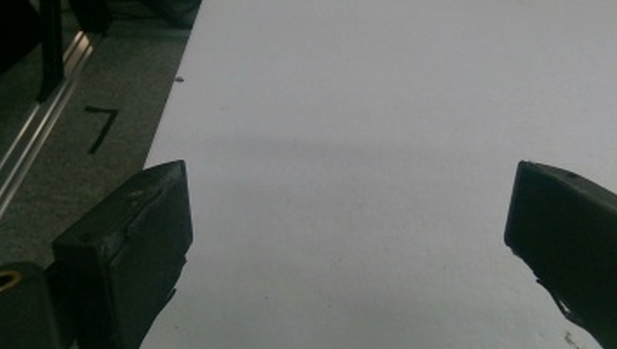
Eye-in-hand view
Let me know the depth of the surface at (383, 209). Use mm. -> 149 mm.
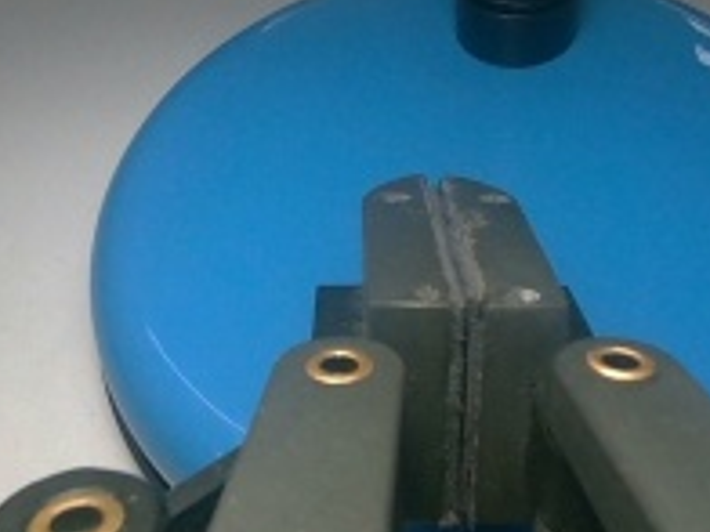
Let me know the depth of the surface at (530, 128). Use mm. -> 139 mm.
